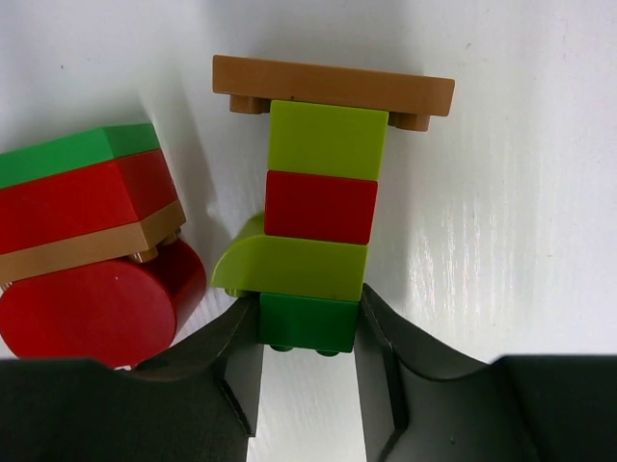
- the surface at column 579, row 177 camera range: 0.13 m
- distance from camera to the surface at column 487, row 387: 0.04 m
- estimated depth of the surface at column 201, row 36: 0.12 m
